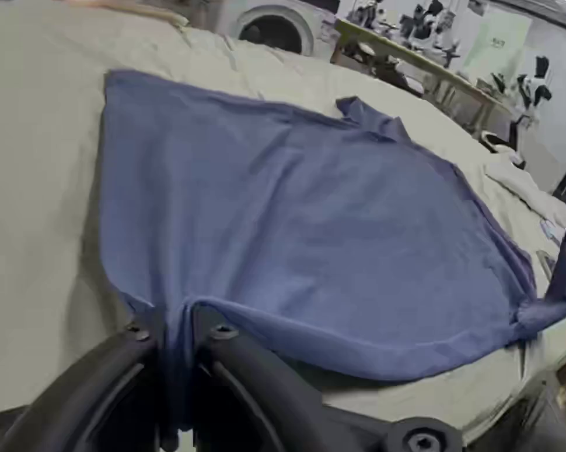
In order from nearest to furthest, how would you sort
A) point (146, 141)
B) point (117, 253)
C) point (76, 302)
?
1. point (76, 302)
2. point (117, 253)
3. point (146, 141)

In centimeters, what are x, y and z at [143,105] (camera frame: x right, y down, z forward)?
(-17.2, -15.1, 37.1)

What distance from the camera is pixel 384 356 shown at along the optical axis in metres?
0.214

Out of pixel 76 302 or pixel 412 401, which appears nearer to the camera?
pixel 76 302

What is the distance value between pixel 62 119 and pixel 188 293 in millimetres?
242

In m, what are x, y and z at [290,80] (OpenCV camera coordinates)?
(0.032, -0.340, 0.744)

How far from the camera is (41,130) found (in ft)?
0.854

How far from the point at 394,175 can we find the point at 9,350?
0.548 metres

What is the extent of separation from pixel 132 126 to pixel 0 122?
14.9cm

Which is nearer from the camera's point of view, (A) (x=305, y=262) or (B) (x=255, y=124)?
(A) (x=305, y=262)

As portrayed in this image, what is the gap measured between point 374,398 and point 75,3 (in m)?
1.184

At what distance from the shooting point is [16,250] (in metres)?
0.176

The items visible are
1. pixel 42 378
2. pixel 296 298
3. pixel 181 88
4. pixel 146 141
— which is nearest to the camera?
pixel 42 378

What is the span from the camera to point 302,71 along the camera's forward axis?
2.833 feet

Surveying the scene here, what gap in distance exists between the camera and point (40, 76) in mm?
326

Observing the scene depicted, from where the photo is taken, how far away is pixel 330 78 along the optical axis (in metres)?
0.927

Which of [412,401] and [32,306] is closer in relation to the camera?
[32,306]

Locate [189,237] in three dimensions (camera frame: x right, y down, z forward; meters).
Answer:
(-0.073, 0.010, 0.259)

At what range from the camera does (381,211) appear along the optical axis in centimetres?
43.6

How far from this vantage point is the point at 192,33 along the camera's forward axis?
2.663 ft

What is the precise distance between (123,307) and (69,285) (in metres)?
0.039

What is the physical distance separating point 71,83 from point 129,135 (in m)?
0.149

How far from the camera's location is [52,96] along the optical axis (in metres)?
0.307
